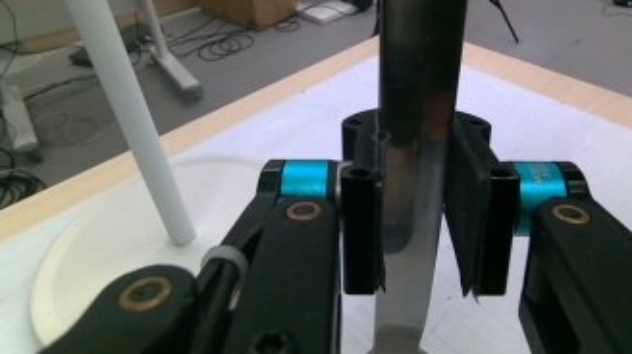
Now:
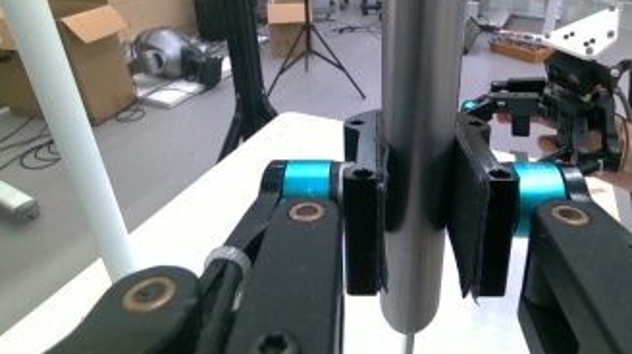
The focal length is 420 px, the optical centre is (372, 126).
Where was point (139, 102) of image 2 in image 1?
[297, 16]
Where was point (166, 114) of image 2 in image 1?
[318, 30]
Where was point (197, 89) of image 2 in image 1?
[349, 10]
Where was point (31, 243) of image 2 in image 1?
[192, 119]
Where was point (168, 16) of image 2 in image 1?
out of view
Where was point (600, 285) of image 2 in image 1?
on the gripper
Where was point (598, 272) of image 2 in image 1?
on the gripper
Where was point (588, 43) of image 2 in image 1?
out of view
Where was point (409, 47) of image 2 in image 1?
moved
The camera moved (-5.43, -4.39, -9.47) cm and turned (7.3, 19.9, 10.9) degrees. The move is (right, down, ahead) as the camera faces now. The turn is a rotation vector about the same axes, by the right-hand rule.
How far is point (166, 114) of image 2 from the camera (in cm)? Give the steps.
In image 1: (318, 30)
Lens distortion: small
Corrected for the turn = (318, 30) rotated by (-7.3, -19.9, -10.9) degrees = (145, 105)
Shift in x = 145 - 166 = -21 px
Pixels from centre = 145 - 372 = -227 px
Depth = (focal length · move right - pixels from centre · move ahead) / shift = (420 · (-5.43) - (-227) · (-9.47)) / (-21) = (-2280.6 - 2149.69) / (-21) = -4430.29 / (-21) = 211.0 cm
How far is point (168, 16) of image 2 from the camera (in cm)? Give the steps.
In image 1: out of view, so can't triangulate
Estimated depth ≈ 304.9 cm
